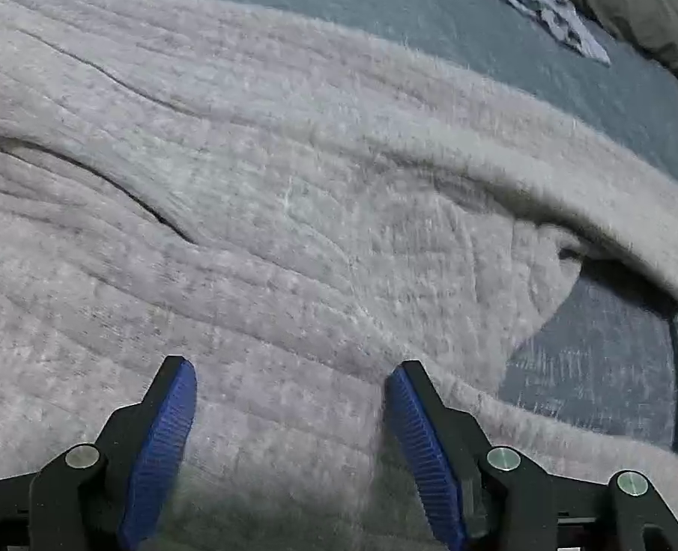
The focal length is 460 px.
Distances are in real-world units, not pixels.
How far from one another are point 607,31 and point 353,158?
83.6cm

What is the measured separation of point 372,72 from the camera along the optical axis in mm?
213

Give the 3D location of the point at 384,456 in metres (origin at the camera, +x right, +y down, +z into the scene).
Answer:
(0.014, 0.053, 0.129)

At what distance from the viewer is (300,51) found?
0.206m

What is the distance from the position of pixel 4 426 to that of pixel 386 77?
0.711 ft

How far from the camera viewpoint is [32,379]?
0.108 m

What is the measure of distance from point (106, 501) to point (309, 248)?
105 mm

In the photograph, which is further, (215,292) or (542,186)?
(542,186)

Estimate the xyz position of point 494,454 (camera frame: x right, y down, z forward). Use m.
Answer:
(0.033, 0.037, 0.087)

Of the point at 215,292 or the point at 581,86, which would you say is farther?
the point at 581,86

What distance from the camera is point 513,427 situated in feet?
0.493

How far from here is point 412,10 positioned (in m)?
0.371

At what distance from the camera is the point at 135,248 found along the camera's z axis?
132 millimetres

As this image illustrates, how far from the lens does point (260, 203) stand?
0.519ft

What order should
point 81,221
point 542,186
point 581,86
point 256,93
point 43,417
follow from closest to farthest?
point 43,417 < point 81,221 < point 256,93 < point 542,186 < point 581,86

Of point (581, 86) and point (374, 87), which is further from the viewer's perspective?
point (581, 86)

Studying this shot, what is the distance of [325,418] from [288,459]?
16mm

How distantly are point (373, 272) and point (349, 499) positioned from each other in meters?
0.082

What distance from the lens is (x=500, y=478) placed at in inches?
3.13

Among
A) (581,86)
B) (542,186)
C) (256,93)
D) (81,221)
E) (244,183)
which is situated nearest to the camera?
(81,221)

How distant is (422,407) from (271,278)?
0.198ft

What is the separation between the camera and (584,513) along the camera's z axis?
0.073m

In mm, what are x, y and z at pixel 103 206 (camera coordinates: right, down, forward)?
(-76, -22, 135)
